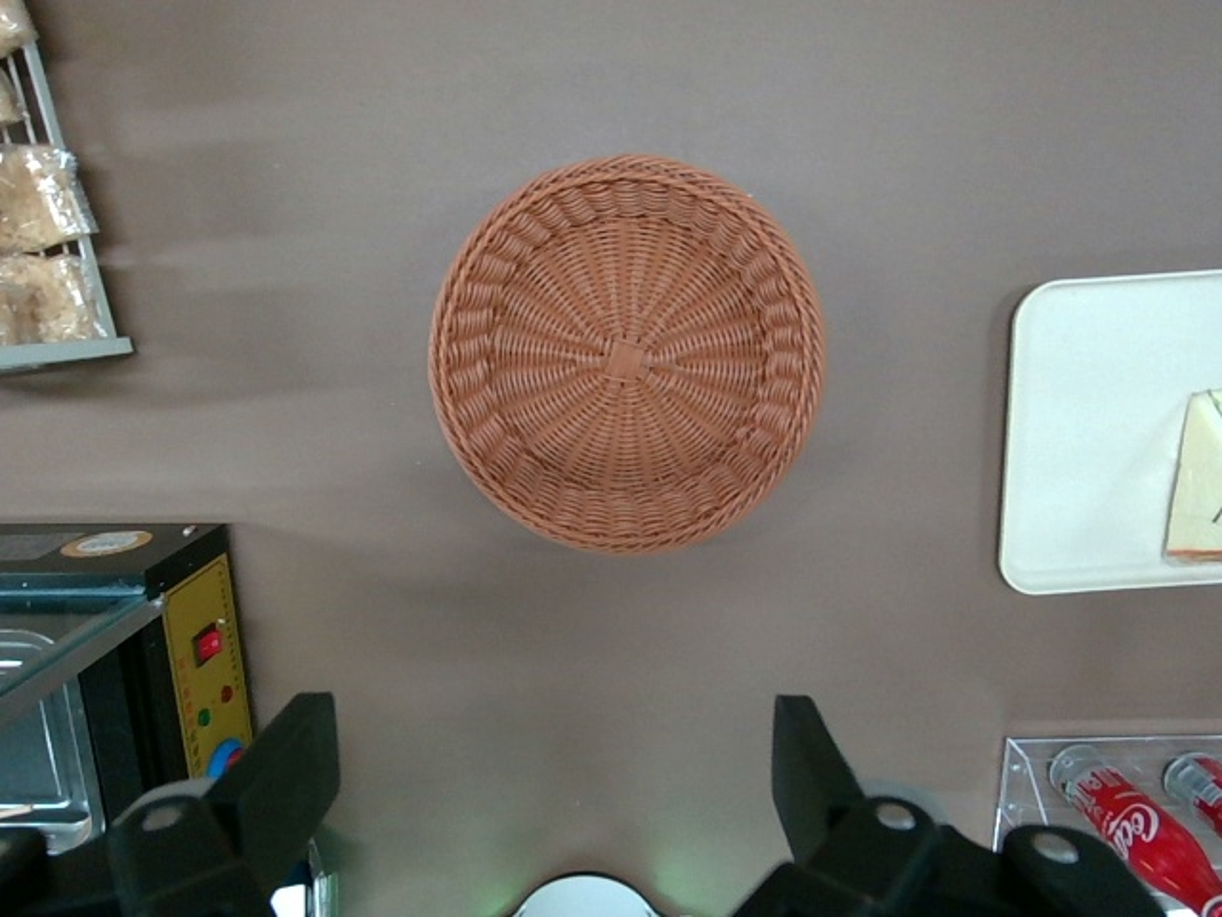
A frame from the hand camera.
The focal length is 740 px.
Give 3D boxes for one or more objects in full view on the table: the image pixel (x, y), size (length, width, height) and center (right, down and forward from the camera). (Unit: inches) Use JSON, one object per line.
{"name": "round wicker basket", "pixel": [627, 352], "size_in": [11.1, 11.1, 2.4], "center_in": [0.4, -2.9, 22.6]}

